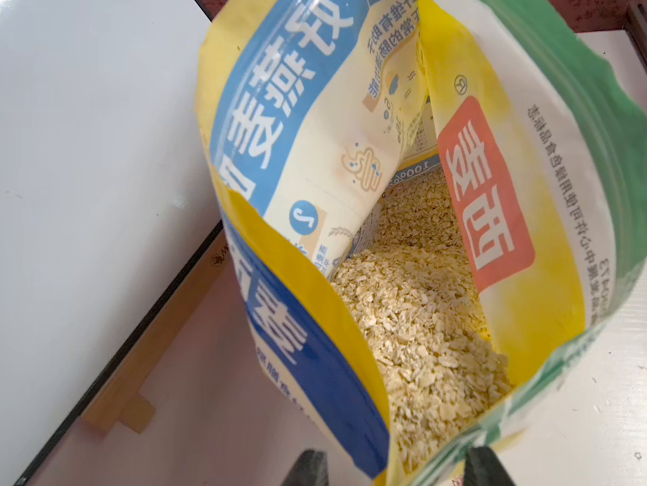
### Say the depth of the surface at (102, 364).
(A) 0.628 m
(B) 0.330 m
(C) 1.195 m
B

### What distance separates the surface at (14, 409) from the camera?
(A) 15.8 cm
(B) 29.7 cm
B

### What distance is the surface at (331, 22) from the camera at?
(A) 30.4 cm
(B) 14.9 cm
B

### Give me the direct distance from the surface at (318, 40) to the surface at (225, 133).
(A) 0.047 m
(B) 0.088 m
A

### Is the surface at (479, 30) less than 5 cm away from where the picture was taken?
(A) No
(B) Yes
A

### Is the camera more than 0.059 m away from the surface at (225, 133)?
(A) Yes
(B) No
A

